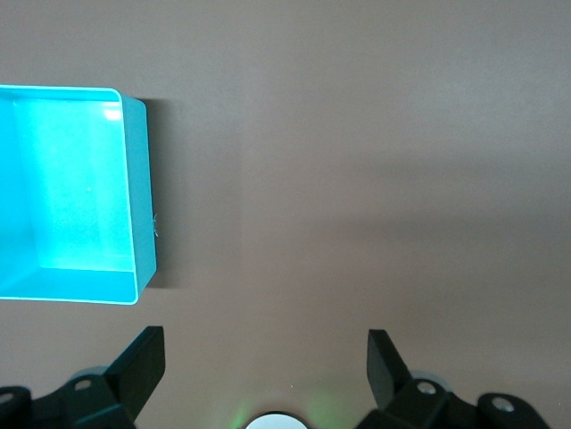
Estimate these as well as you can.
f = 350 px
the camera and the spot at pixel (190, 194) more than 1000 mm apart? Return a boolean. false
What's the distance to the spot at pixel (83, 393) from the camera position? I'd estimate 100 mm.
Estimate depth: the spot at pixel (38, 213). Roughly 610 mm from the viewpoint.
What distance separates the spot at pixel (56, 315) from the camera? It's 660 mm away.
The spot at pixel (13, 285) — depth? 572 mm.
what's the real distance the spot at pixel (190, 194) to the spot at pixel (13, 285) Around 329 mm, point to point.
